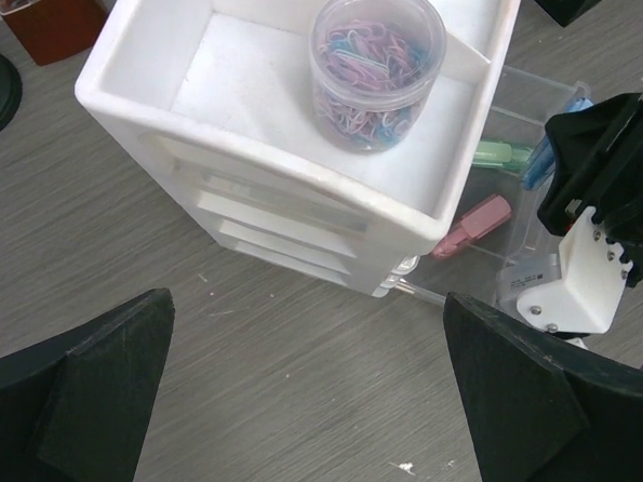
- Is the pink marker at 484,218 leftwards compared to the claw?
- no
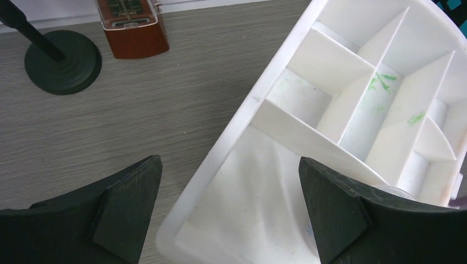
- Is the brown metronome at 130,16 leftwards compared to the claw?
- yes
